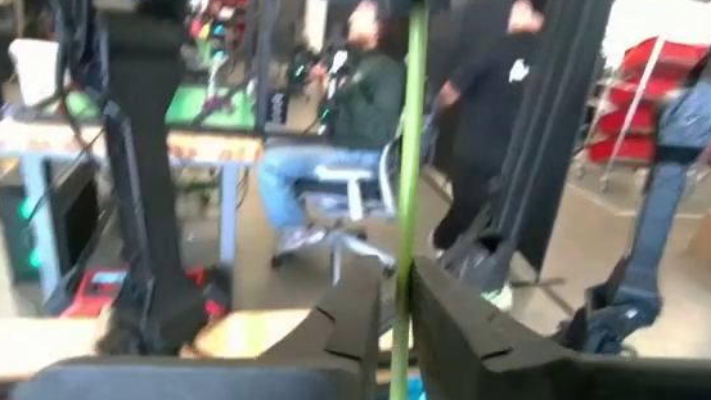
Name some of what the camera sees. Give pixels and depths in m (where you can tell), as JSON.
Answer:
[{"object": "table", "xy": [232, 148], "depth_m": 1.374}, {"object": "thin green stem", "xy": [401, 308]}]

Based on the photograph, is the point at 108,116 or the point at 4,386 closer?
the point at 108,116

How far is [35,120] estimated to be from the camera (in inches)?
51.42

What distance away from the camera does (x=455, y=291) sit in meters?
0.08

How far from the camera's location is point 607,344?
586 mm

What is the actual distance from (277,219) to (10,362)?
60.95 inches

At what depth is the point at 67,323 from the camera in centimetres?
55.5

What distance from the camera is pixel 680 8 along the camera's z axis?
11.618ft

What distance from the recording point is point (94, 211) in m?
1.88

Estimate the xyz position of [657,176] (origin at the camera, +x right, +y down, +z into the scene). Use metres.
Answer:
(0.390, -0.030, 0.529)

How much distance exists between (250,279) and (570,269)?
6.599ft

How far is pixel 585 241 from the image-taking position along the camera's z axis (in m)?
3.11

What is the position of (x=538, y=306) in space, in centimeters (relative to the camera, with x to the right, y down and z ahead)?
(99.4, 58.1, 224.0)

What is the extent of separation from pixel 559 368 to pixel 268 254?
7.702ft

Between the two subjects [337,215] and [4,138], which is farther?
[337,215]

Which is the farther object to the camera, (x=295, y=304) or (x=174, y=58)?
(x=295, y=304)

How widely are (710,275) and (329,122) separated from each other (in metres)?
2.96

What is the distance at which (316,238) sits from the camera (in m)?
2.16
